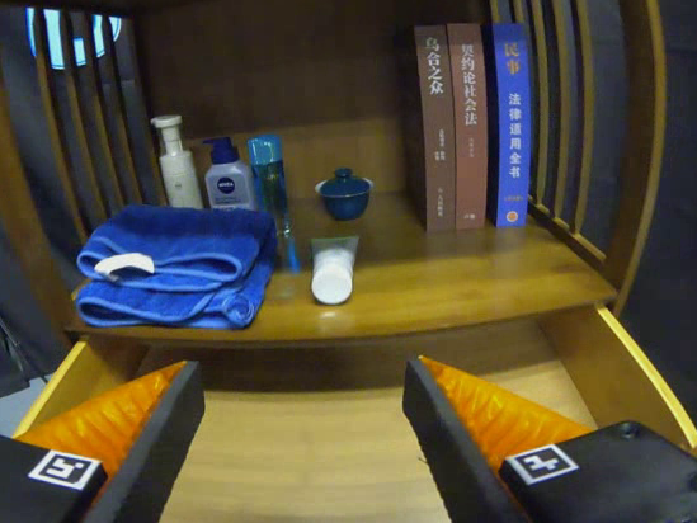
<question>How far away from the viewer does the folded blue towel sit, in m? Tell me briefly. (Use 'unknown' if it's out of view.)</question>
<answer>0.355 m.</answer>
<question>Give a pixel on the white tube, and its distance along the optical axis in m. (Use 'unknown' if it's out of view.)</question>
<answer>[331, 269], 0.377 m</answer>
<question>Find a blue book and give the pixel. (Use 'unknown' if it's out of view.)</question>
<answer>[511, 126]</answer>
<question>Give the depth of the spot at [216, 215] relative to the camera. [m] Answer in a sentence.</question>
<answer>I'd say 0.429 m.</answer>
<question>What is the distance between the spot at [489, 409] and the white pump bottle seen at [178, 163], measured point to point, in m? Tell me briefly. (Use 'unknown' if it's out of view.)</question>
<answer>About 0.476 m apart.</answer>
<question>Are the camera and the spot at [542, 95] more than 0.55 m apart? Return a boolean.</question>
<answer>false</answer>
